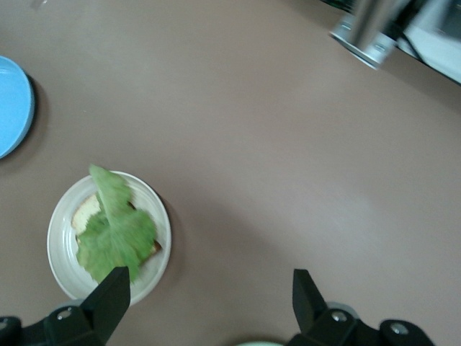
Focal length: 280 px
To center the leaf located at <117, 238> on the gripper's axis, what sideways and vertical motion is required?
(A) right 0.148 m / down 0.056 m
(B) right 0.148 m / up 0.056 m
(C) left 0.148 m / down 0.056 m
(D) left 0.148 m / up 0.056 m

C

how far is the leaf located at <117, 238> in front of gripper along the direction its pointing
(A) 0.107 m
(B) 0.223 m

B

